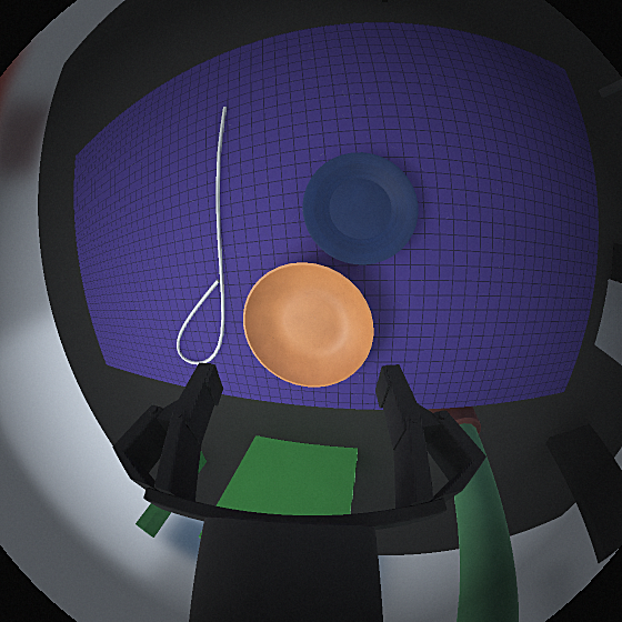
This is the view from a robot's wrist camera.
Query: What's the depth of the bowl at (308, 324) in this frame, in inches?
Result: 14.0 inches.
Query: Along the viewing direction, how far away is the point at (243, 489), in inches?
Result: 48.8 inches.
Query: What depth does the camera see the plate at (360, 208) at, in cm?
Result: 28.7 centimeters.
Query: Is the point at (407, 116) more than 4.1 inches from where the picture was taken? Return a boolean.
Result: True
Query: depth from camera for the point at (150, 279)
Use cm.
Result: 40.5 centimeters.
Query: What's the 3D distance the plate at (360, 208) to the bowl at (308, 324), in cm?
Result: 18.0 centimeters.
